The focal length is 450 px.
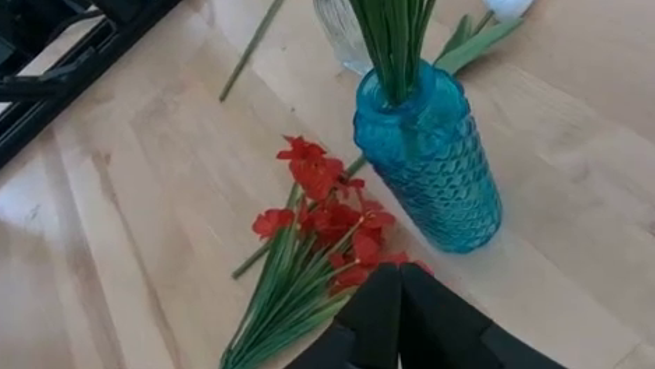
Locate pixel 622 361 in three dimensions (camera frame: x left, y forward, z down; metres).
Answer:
(-0.150, 0.215, 0.090)

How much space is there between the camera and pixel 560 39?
1.049 feet

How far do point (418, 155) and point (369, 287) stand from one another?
11.6cm

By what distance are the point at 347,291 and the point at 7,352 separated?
1.153 feet

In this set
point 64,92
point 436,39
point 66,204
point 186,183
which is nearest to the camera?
point 436,39

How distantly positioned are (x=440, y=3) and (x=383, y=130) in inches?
9.75

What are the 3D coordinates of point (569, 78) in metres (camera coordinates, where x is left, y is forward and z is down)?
(-0.167, 0.302, -0.073)

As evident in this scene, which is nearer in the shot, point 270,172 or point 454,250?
point 454,250

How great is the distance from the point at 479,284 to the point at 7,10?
285.5 centimetres

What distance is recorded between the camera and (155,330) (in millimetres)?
365

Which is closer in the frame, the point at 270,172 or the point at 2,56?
the point at 270,172

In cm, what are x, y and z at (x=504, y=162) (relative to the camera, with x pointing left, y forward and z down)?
(-11.9, 29.6, -1.4)

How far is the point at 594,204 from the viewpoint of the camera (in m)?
0.257

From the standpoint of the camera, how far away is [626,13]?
1.003 ft

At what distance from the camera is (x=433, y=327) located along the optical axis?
7.1cm

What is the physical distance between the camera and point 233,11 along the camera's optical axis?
53.3 cm

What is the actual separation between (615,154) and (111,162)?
473 millimetres

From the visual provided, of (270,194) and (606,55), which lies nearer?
(606,55)

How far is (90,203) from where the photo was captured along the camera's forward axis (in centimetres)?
48.8

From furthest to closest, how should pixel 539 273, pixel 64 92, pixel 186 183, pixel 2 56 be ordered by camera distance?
pixel 2 56 > pixel 64 92 > pixel 186 183 > pixel 539 273

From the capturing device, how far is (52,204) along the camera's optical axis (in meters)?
0.519

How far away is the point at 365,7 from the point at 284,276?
200mm

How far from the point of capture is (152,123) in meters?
0.502
